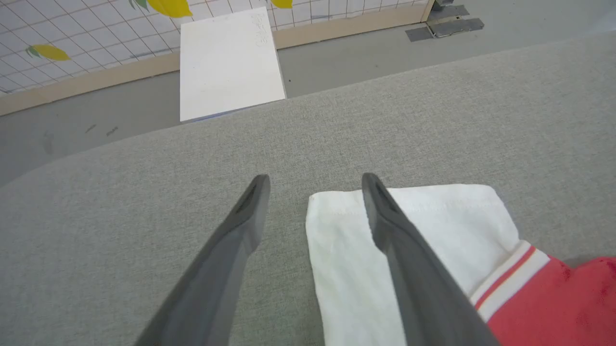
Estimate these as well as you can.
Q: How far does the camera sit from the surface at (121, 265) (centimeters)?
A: About 16.9 centimeters.
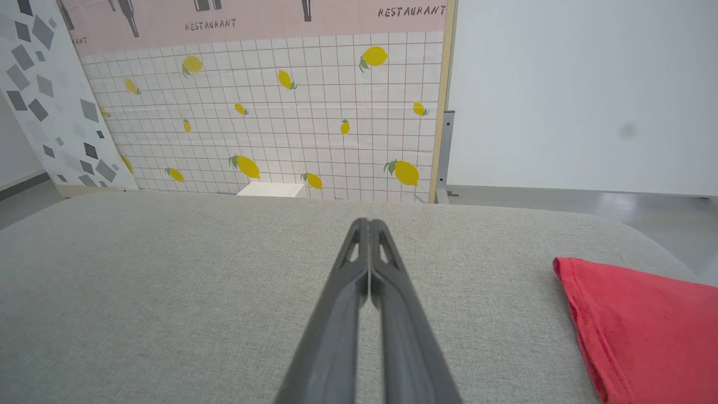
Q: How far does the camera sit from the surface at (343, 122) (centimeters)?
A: About 89.2 centimeters.
